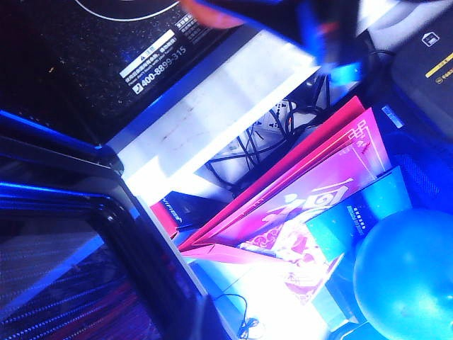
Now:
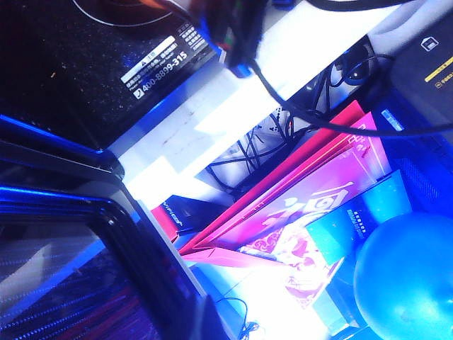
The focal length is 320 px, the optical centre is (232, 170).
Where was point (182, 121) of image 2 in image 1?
[182, 116]
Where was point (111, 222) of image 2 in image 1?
[110, 218]
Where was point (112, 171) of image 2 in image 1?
[112, 166]
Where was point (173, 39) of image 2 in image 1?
[172, 33]
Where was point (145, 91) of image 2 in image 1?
[144, 86]
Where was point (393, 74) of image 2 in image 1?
[393, 70]
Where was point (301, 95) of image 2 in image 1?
[301, 91]
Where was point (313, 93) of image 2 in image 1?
[313, 89]
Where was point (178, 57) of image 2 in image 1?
[178, 51]
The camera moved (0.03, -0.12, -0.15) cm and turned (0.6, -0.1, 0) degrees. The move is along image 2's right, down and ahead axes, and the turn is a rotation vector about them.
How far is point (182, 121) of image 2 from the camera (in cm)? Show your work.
Match in image 1: (182, 116)
Lens distortion: small
With the camera's turn undone = (182, 116) rotated by (-0.6, 0.1, 0) degrees = (183, 119)
Shift in y = 119 - 121 = -2 px, too small to triangulate
Depth by eye: about 34.7 cm
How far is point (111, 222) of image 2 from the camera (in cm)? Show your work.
Match in image 1: (110, 218)
Lens distortion: small
With the camera's turn undone = (110, 218) rotated by (-0.6, 0.1, 0) degrees = (110, 221)
Shift in x = 110 - 111 = -1 px, too small to triangulate
Depth by eye: about 26.2 cm
